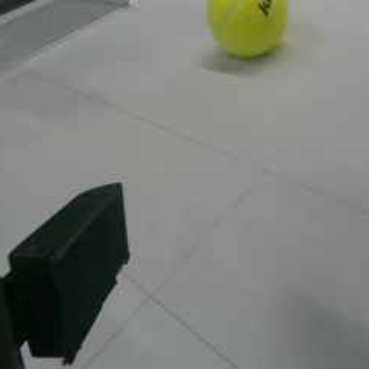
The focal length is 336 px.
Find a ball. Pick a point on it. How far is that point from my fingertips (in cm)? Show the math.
Where the fingertips would meet: pixel (258, 203), depth ≈ 11.2 cm
Ball: pixel (249, 25), depth ≈ 25.2 cm
Forward = object depth - fingertip depth = 25.2 - 11.2 = 14.0 cm
Right of the fingertips ≈ 0.5 cm
Down from the fingertips ≈ -12.7 cm
Total distance = √(forward² + right² + down²) = √(14.0² + 0.5² + (-12.7)²) = 18.9 cm
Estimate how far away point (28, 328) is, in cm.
6.4
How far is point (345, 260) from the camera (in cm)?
15.0
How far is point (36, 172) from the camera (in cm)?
23.0
